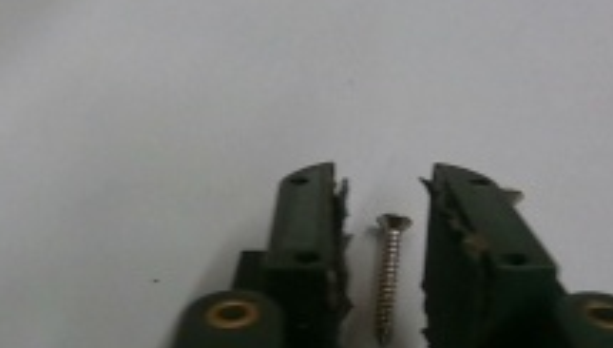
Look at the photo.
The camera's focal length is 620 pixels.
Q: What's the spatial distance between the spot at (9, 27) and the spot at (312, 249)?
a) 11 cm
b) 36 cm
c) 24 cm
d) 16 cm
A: a
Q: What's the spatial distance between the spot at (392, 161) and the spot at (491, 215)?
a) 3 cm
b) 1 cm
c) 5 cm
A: c
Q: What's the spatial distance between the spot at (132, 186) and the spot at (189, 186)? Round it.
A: 1 cm
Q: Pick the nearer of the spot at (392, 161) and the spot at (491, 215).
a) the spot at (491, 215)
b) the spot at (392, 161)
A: a
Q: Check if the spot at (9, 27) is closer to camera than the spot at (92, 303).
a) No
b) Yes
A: a
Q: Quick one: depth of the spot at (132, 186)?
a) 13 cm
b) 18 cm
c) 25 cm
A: a
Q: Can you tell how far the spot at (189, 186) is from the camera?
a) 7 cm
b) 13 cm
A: b
